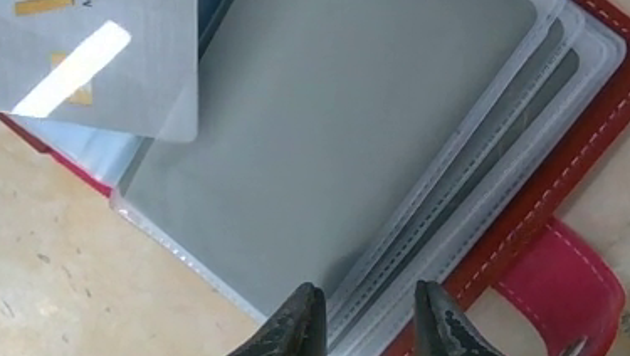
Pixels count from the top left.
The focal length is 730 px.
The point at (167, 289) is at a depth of 19 cm.
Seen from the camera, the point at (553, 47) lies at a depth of 13 cm.
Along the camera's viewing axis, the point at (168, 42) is 15 cm out.
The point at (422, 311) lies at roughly 14 cm from the camera.
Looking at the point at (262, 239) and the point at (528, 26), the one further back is the point at (262, 239).
